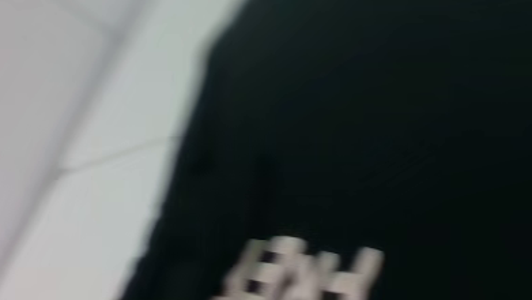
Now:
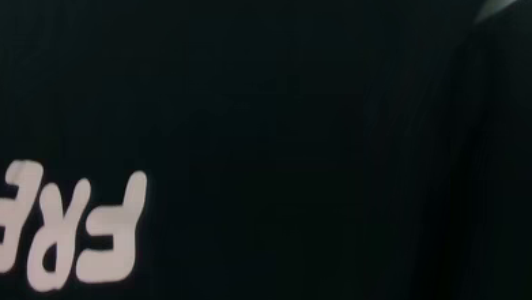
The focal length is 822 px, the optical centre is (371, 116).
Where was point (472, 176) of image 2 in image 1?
out of view
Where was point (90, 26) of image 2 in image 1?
[353, 141]
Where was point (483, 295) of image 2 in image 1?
out of view
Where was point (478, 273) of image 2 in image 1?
out of view
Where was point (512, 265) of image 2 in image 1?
out of view
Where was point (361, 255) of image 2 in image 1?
out of view
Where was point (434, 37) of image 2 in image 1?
out of view
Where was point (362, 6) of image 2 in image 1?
out of view
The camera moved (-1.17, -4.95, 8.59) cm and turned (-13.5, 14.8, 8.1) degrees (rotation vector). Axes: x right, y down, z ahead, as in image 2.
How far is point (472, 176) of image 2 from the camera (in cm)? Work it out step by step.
Match in image 1: out of view, so can't triangulate
Depth by eye ≈ 25.8 cm
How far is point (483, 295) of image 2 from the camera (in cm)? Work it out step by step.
Match in image 1: out of view, so can't triangulate
Depth by eye ≈ 24.5 cm
